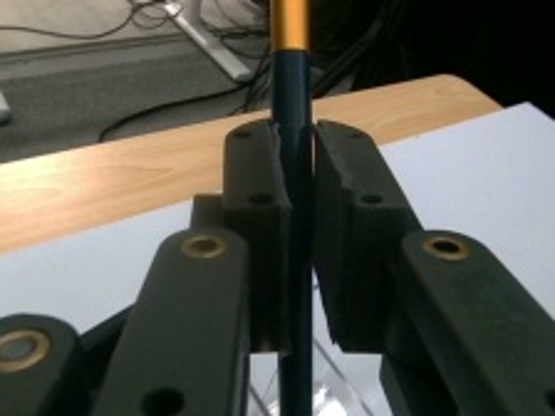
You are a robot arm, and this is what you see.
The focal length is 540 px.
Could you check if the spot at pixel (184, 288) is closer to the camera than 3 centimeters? no
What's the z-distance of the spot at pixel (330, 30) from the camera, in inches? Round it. 69 inches
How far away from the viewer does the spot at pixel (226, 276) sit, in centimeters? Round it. 7 centimeters
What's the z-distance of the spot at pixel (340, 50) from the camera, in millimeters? 1770 millimeters
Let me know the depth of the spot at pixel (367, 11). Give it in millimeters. 1646 millimeters
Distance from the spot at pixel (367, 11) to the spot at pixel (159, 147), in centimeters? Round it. 137 centimeters
